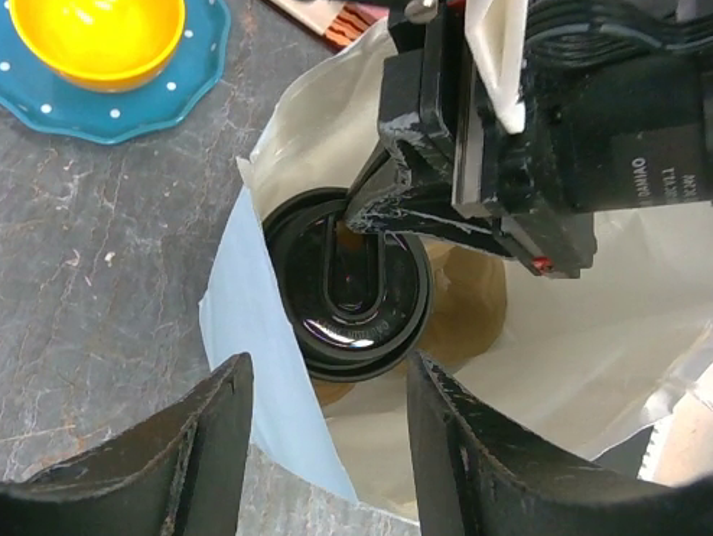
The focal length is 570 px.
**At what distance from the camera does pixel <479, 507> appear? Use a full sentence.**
The camera sees pixel <479, 507> at a depth of 7.3cm.

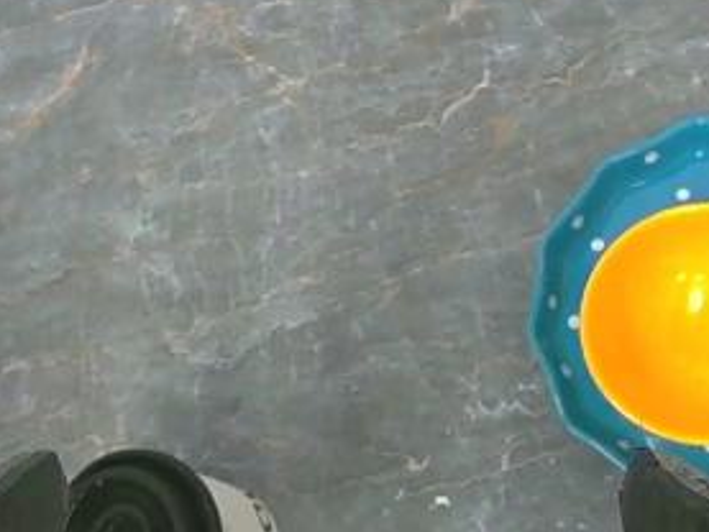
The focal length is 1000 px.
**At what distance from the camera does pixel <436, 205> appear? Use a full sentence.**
The camera sees pixel <436, 205> at a depth of 58.2cm.

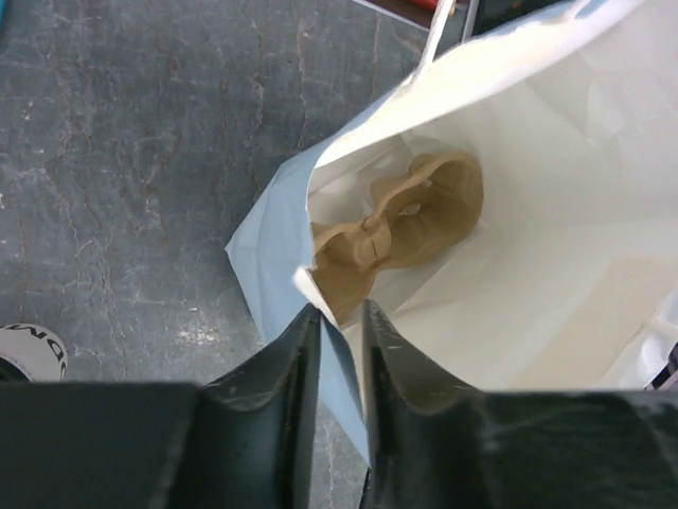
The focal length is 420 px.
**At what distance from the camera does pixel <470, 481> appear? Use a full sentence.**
The camera sees pixel <470, 481> at a depth of 3.4cm.

